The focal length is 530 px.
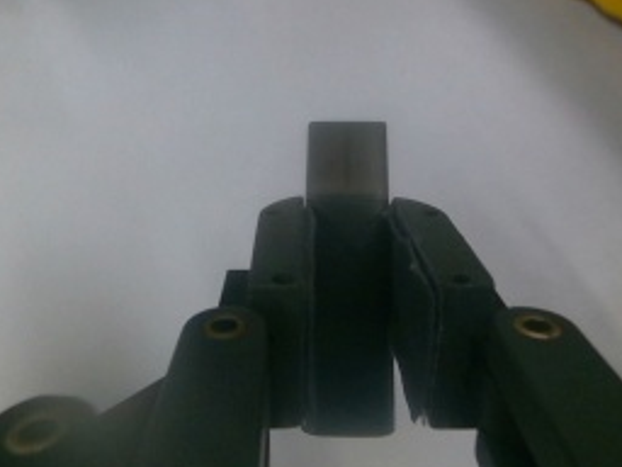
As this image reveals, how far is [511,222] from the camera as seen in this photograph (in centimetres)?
22.1

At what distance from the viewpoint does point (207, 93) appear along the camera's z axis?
257 mm

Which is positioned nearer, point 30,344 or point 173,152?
point 30,344

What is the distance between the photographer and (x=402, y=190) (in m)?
0.229

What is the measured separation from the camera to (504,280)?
8.24 inches

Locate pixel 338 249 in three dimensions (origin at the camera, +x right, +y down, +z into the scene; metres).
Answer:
(0.005, 0.003, 0.104)

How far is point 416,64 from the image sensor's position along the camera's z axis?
0.262 m

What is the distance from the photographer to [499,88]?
0.253 meters

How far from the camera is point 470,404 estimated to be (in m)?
0.079

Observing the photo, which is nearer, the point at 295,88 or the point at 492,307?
the point at 492,307

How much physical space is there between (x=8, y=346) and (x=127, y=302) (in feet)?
0.155

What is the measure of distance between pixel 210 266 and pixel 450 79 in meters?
0.147

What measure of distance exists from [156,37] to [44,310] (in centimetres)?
15.3

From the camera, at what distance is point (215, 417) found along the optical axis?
0.056 meters

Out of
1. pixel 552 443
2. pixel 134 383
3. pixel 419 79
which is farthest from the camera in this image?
pixel 419 79

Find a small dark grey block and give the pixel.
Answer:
[348,166]

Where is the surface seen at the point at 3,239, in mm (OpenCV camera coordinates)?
(-132, 3, 223)

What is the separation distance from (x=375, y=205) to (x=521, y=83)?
7.34 inches
